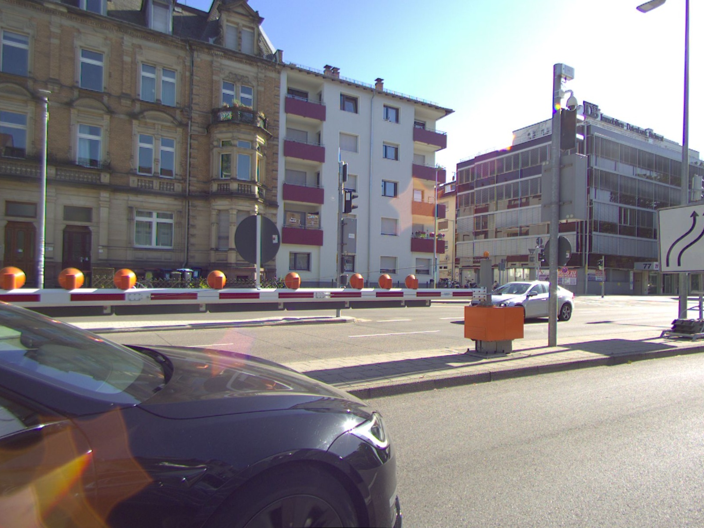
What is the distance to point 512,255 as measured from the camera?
171 feet

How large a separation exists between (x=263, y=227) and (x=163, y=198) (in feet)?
19.7

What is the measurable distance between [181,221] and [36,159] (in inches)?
293

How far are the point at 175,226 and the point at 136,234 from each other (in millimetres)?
2143

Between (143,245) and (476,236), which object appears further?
(476,236)

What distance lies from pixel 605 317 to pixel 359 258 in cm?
1768

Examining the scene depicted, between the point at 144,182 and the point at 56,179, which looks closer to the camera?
the point at 56,179

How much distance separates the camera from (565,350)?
737cm

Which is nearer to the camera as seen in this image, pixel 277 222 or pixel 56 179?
pixel 56 179

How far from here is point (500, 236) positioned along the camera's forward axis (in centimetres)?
5333

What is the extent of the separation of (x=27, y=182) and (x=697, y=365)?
26658 millimetres

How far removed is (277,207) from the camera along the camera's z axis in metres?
28.1

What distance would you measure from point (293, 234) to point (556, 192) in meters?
21.4

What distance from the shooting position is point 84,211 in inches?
905

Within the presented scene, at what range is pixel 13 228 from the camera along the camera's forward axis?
2135 cm

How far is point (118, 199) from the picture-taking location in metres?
23.5

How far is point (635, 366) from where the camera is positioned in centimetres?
702

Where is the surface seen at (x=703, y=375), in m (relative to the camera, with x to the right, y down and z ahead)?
(5.23, 1.59, 6.53)

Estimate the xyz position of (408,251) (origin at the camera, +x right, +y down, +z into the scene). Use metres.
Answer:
(4.41, -0.96, 33.60)

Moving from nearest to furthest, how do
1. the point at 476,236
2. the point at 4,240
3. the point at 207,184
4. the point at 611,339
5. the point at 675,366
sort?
the point at 675,366 → the point at 611,339 → the point at 4,240 → the point at 207,184 → the point at 476,236

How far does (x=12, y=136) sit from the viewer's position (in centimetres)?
2454

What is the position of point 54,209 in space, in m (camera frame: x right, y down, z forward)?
(-15.25, -2.71, 21.95)

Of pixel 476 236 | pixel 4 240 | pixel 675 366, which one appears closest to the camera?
pixel 675 366
